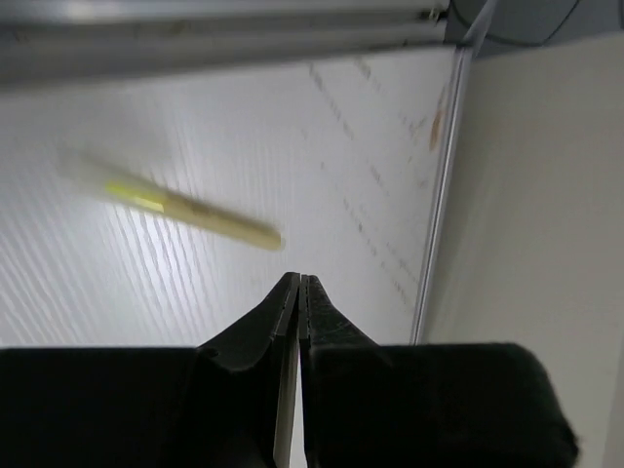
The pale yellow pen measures 1.2 centimeters across.
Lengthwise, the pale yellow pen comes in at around 12.6 centimeters.
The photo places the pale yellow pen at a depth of 17.5 centimeters.
